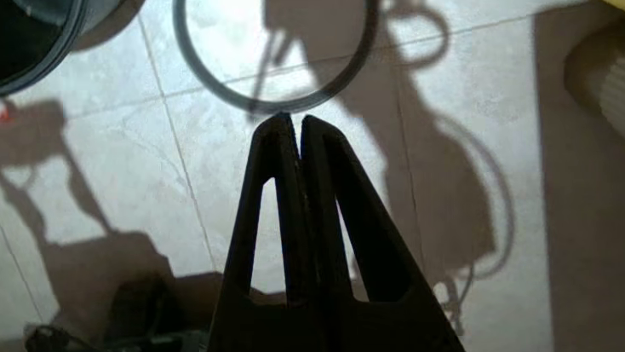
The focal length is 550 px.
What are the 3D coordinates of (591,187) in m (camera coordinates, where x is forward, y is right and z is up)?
(0.793, 0.377, -0.013)

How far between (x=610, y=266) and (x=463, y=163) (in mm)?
276

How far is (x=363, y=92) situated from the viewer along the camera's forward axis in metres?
0.731

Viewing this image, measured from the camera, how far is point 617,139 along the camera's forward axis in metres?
0.768

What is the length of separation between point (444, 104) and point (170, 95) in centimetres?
36.5

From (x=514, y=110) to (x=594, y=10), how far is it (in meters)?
0.150

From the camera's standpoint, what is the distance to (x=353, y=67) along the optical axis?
0.718 metres

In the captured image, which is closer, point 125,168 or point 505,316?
point 125,168

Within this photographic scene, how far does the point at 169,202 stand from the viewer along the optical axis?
2.581ft

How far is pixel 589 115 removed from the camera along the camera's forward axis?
75.5cm

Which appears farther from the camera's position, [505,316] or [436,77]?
[505,316]

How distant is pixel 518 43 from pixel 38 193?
2.267ft

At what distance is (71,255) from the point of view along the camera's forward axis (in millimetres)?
817

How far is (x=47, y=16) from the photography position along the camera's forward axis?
660 millimetres

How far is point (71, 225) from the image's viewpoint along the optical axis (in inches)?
31.36

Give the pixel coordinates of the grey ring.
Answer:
(278, 7)

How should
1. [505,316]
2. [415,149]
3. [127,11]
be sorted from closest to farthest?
[127,11]
[415,149]
[505,316]

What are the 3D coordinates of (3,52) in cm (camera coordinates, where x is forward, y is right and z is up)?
(55.3, -33.2, 13.3)
